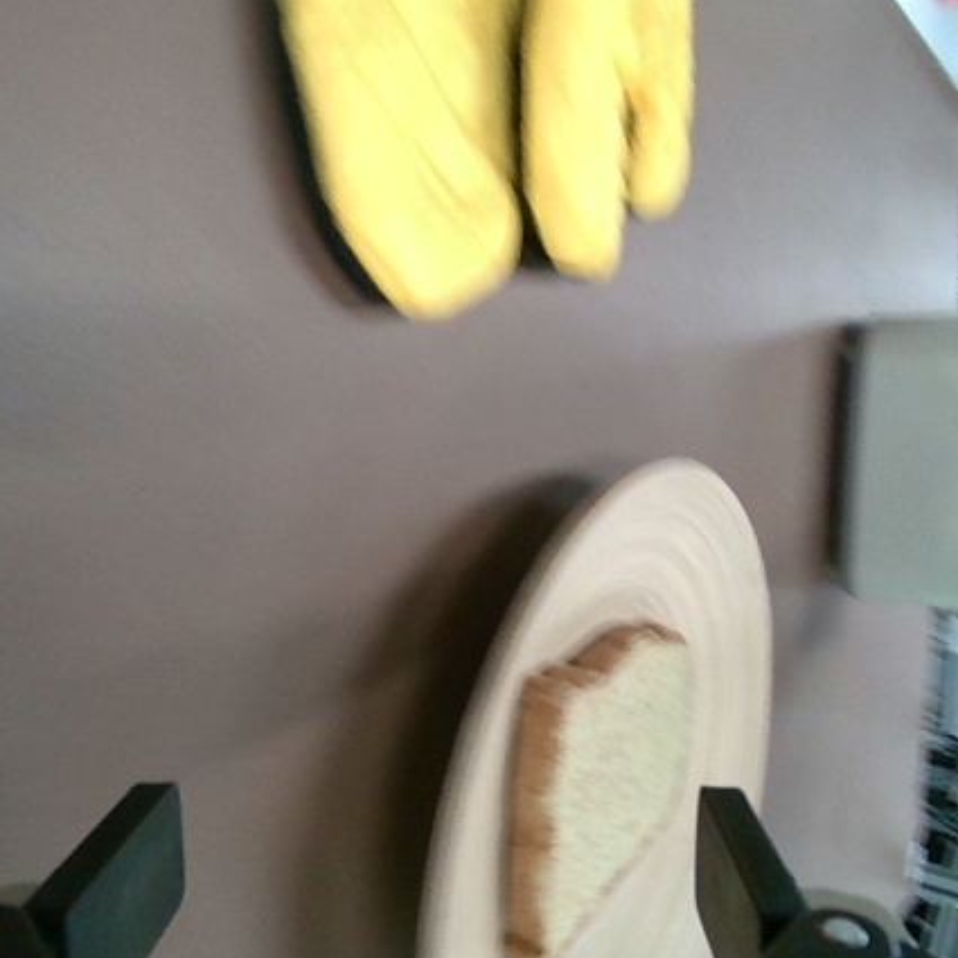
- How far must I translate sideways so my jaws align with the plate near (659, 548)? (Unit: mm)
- Right 83 millimeters
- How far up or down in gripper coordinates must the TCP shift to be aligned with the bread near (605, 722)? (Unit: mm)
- Down 35 millimeters
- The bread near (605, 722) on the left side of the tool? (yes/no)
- No
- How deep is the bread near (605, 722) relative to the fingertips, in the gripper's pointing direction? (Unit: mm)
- 169 millimeters
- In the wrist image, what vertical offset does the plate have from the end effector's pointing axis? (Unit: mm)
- Up 24 millimeters
